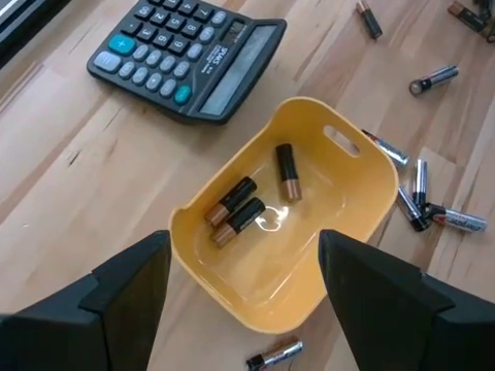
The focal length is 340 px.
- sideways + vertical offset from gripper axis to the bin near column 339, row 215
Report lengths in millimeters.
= right by 90, down by 61
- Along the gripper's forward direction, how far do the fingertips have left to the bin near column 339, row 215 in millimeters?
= 158
